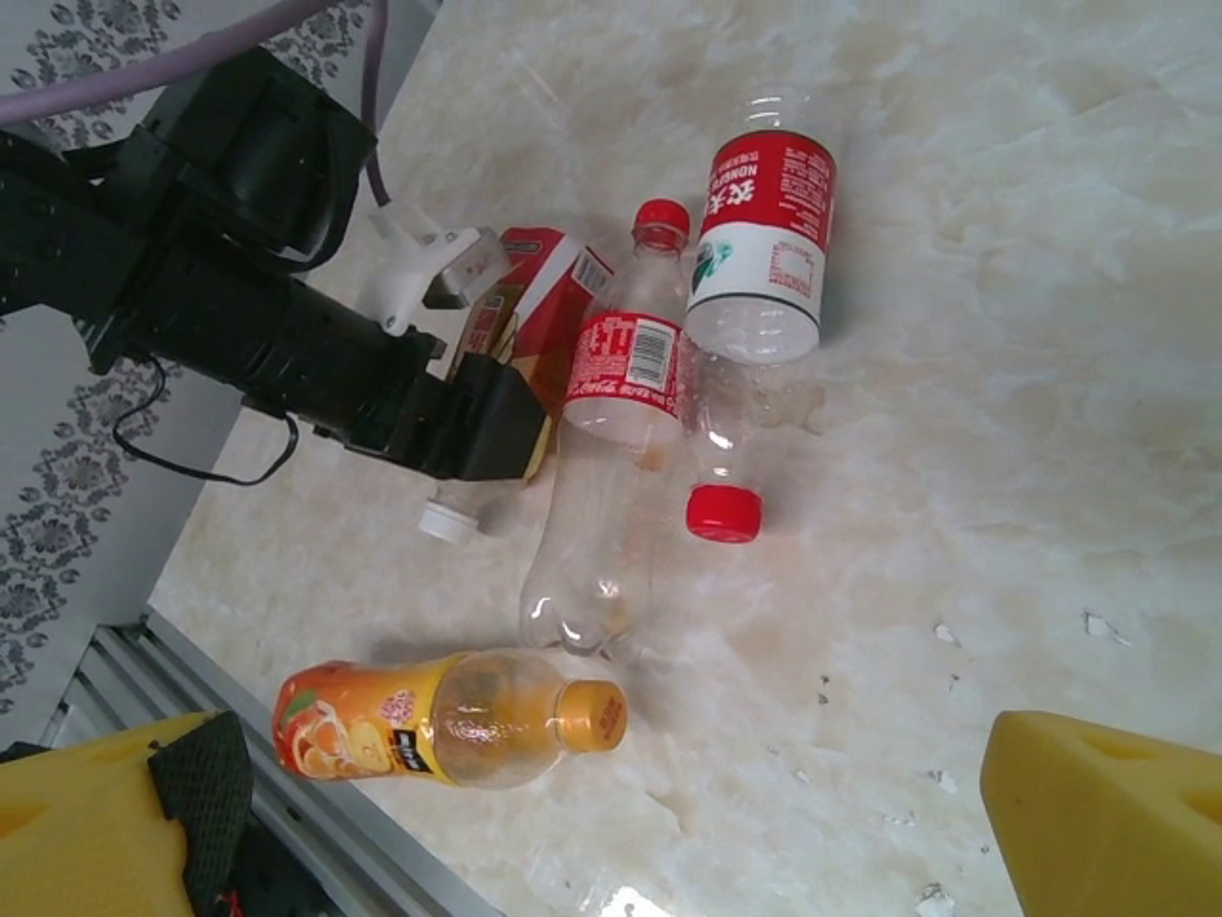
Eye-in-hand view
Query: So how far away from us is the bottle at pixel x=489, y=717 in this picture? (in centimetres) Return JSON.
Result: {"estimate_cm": 33.6}
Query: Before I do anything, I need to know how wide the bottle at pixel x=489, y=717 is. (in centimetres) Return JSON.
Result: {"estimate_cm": 5.6}
